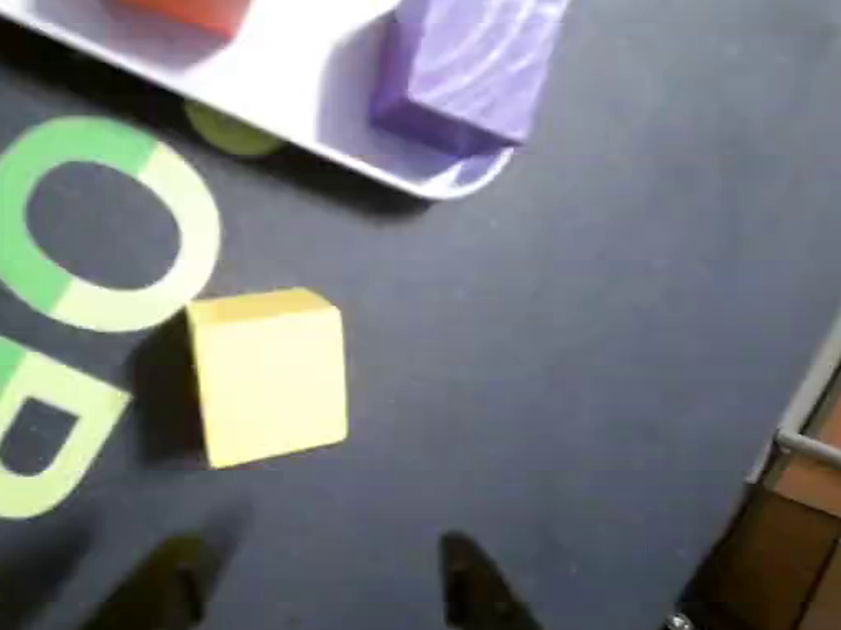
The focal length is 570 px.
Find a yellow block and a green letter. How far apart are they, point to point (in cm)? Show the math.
Yellow block: at (267, 349), depth ~ 10.4 cm
Green letter: at (78, 303), depth ~ 11.4 cm
Gap across the image ~ 4.0 cm
Depth gap = 11.4 - 10.4 = 1.0 cm
Distance = sqrt(gap across the image**2 + depth gap**2) = sqrt(4.0**2 + 1.0**2) = 4.1 cm
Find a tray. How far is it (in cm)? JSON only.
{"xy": [297, 73], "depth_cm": 11.6}
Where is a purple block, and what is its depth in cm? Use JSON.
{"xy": [469, 45], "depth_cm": 10.1}
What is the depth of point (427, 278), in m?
0.133
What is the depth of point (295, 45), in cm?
11.5
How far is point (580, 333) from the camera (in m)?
0.151
